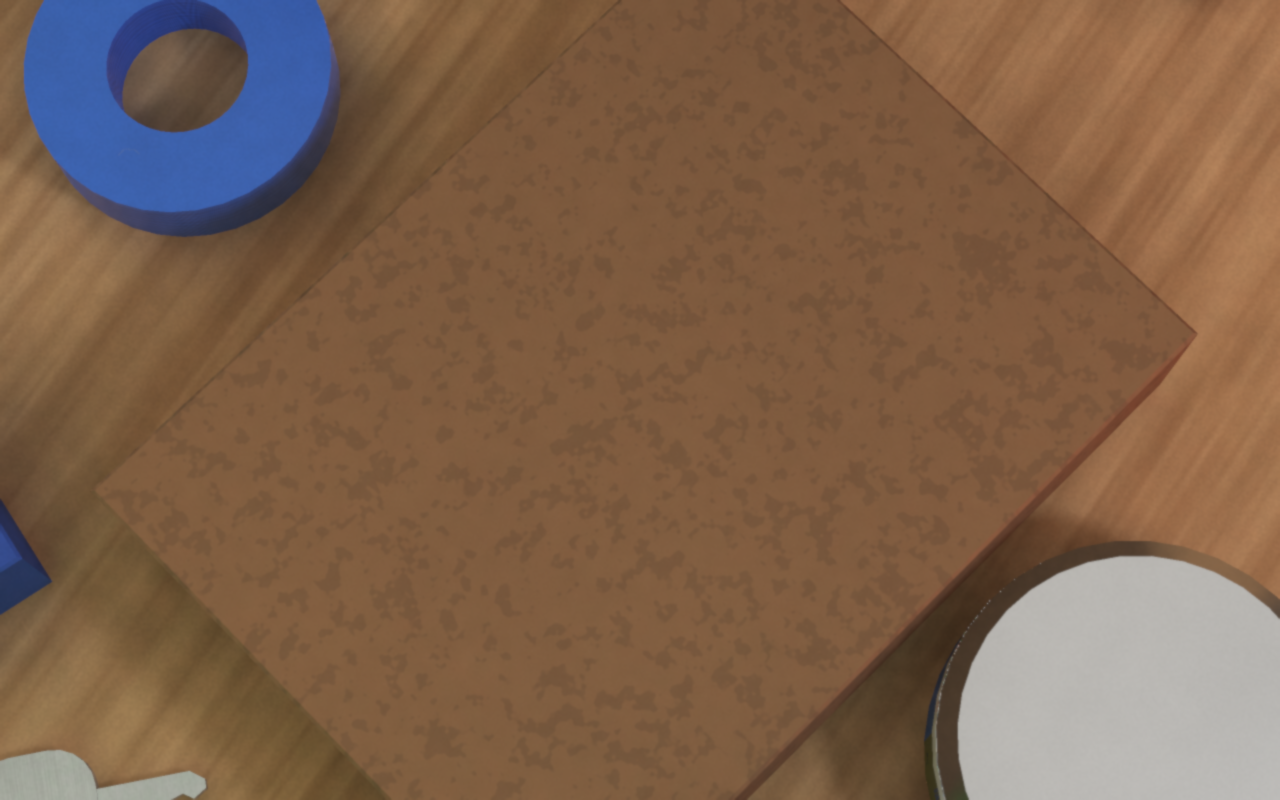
Camera-to-point at (x=525, y=767) range, in centimetres? Leave out the unit. -> 55.0
Estimate the camera's range to the point at (x=499, y=198). Report lengths in centimetres. Leave out the unit. -> 57.7
depth of the point at (x=1007, y=404)
Report lengths in centimetres. Leave out the unit. -> 56.6
please estimate depth for the point at (x=799, y=621)
Report lengths in centimetres. Leave out the unit. -> 55.6
Tell me the distance from the viewpoint to the point at (x=1064, y=569). Report lengths in centimetres. Leave out the unit. -> 57.1
